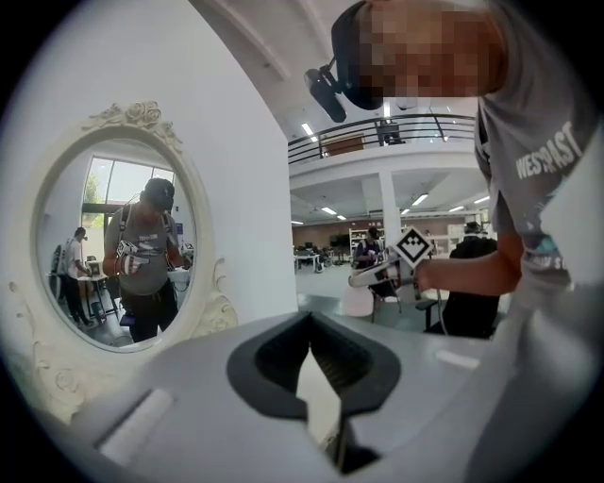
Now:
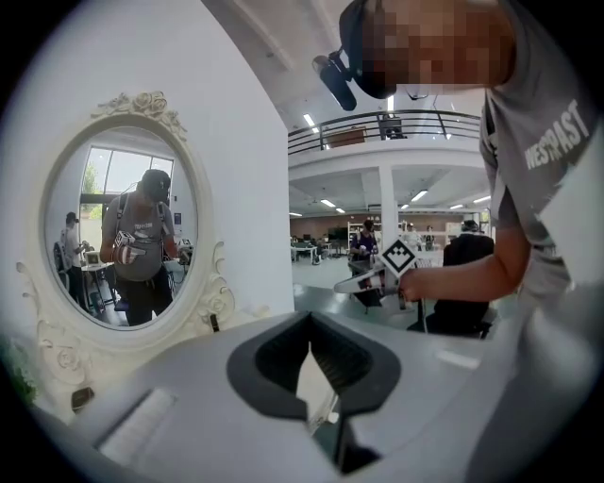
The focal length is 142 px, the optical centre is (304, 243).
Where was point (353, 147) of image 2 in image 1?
[352, 154]
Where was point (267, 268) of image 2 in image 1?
[271, 282]
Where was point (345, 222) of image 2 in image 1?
[347, 229]
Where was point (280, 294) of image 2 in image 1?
[285, 308]
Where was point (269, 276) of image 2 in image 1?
[273, 290]
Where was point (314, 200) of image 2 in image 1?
[315, 208]
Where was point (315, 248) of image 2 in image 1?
[318, 256]
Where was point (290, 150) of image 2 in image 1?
[290, 159]
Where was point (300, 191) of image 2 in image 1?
[301, 200]
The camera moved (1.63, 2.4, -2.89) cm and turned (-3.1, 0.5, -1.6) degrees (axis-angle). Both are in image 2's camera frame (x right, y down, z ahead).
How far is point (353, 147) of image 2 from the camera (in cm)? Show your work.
Same point in image 1: (352, 154)
Lens distortion: too large to triangulate
Depth ≈ 235.4 cm
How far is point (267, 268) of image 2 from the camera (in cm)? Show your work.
Same point in image 1: (271, 282)
Lens distortion: small
Corrected for the turn = (271, 282) rotated by (3.1, -0.5, 1.6) degrees = (269, 273)
Disparity in y = 273 - 268 = 5 px, too small to triangulate
Depth ≈ 82.6 cm
